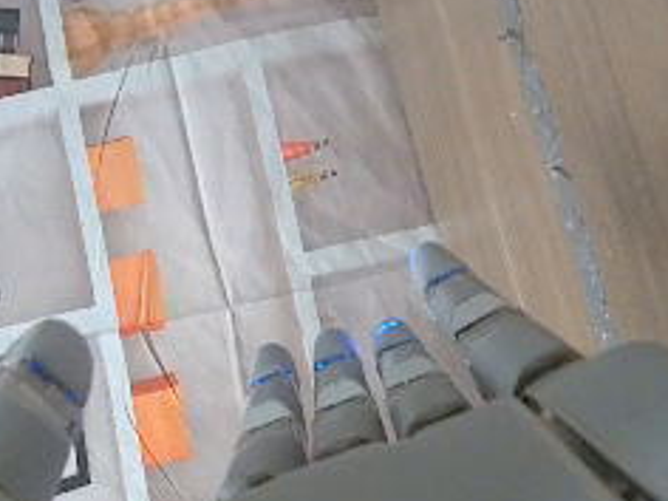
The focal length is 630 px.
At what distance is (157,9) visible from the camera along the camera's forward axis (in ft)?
1.840

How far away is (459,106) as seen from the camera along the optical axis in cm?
39.2

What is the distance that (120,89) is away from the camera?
1.797 ft

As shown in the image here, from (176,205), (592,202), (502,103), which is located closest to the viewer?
(592,202)

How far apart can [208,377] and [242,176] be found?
0.155 meters

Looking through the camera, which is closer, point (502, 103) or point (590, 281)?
point (590, 281)

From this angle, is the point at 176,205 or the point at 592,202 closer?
the point at 592,202

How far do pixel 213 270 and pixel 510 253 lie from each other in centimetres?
25.4

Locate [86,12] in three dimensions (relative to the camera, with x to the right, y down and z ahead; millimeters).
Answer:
(-217, -189, 563)

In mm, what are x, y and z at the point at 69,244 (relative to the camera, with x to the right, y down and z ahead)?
(-220, -3, 522)

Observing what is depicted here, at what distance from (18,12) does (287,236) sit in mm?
301

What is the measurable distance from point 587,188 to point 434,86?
0.203 metres

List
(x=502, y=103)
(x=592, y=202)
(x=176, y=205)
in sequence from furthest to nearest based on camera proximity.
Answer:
(x=176, y=205) > (x=502, y=103) > (x=592, y=202)

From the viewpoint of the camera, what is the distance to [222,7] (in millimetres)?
560

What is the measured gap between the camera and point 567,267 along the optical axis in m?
0.287

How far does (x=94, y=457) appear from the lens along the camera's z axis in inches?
19.08

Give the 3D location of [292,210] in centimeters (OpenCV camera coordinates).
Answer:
(-3.5, -2.8, 52.8)

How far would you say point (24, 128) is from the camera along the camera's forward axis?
21.32 inches

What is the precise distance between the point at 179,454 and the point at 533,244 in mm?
316

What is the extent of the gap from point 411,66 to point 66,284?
31.8 centimetres

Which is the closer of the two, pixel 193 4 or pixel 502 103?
pixel 502 103

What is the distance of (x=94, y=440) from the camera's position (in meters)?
0.487

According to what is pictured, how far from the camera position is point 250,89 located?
0.546m
